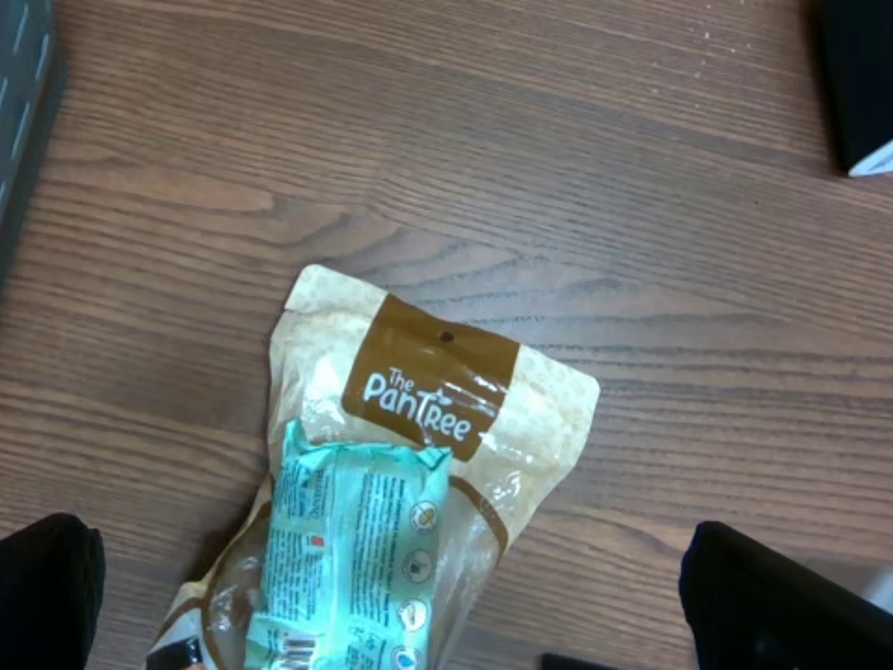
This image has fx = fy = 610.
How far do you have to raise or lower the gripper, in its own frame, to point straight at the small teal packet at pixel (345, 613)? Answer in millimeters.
It's 141 mm down.
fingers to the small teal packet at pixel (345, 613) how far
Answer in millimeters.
That's about 175 mm.
